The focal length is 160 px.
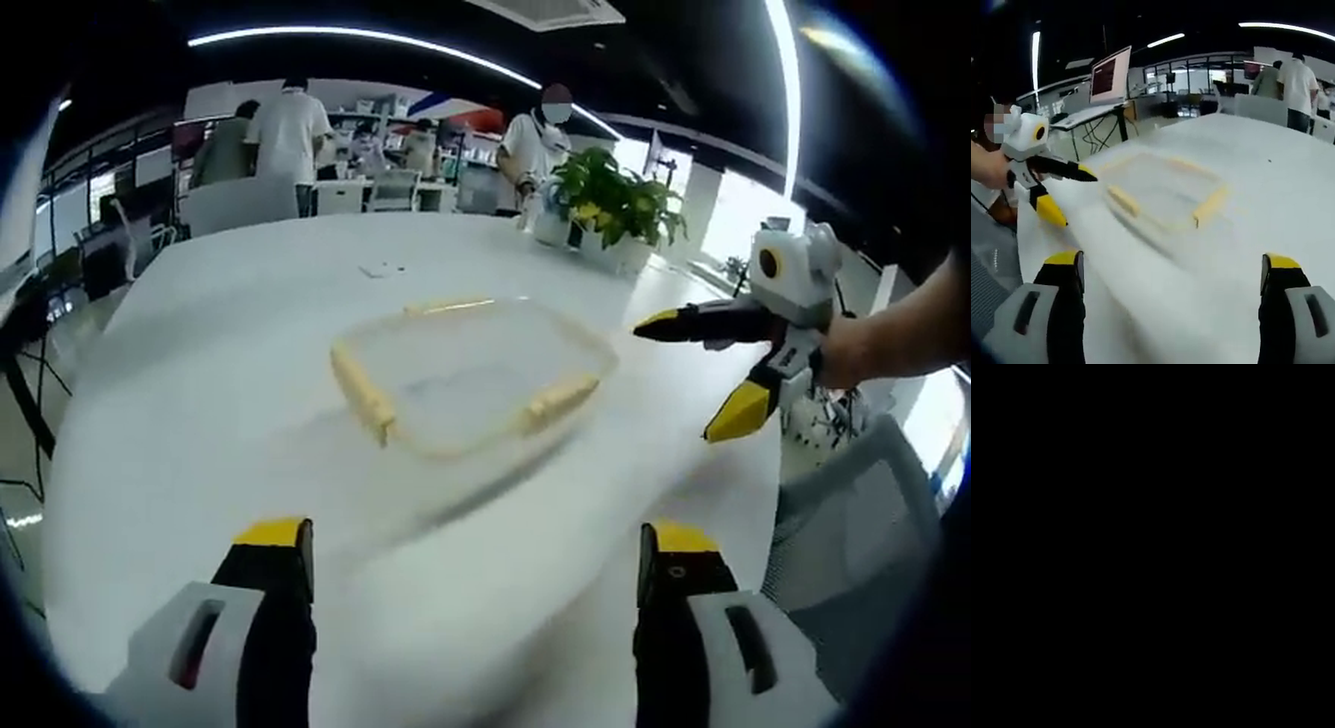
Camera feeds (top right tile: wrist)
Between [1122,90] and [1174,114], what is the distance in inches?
175.20

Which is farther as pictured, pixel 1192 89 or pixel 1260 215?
pixel 1192 89

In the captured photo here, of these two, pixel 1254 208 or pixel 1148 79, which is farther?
pixel 1148 79

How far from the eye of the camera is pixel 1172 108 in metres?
4.548

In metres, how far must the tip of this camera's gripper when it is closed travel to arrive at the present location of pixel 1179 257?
0.075

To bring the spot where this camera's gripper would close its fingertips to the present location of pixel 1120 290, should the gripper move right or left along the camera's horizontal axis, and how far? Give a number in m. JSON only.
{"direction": "left", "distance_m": 0.067}

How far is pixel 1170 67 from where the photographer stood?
4356 millimetres

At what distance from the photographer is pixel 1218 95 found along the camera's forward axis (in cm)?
216.2

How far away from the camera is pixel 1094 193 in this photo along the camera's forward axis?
340mm

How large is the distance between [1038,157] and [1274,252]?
1.321 ft

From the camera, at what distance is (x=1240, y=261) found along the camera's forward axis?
162 mm

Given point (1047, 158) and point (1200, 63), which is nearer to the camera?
point (1047, 158)

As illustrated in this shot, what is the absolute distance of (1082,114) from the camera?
58.3 centimetres

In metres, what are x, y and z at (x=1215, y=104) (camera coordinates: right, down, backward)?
(1.565, -2.028, -3.633)

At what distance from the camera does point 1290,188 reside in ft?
0.826

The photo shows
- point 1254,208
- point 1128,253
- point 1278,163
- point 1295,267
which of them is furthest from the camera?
point 1278,163

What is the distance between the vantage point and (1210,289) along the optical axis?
0.466 feet

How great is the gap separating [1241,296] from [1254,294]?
0.015 metres

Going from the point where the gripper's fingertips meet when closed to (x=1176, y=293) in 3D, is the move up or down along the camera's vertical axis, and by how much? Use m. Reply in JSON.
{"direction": "down", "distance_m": 0.067}

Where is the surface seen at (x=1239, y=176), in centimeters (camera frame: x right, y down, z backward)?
(18.9, -1.3, -31.9)

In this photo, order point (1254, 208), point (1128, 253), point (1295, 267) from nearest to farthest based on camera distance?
point (1295, 267) < point (1128, 253) < point (1254, 208)

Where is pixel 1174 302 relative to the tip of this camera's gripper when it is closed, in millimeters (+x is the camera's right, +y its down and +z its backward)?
(-5, 74, -14)

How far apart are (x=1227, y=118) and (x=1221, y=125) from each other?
0.196m

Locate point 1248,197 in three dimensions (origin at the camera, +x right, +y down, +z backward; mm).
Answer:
(175, 28, -257)

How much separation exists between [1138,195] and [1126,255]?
13.4 centimetres

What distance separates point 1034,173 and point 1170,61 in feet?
18.898

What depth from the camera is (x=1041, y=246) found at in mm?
225
